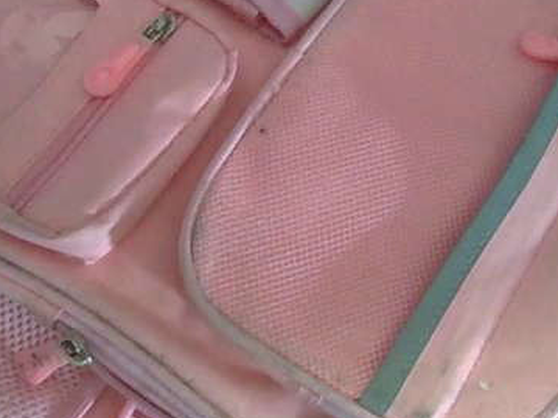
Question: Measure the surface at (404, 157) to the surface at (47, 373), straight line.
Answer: It's about 14.8 centimetres.

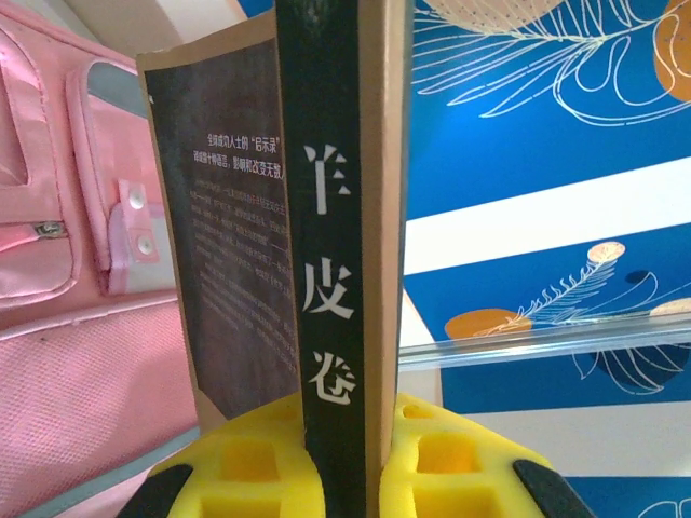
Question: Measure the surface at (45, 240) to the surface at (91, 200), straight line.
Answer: It's about 4.4 centimetres.

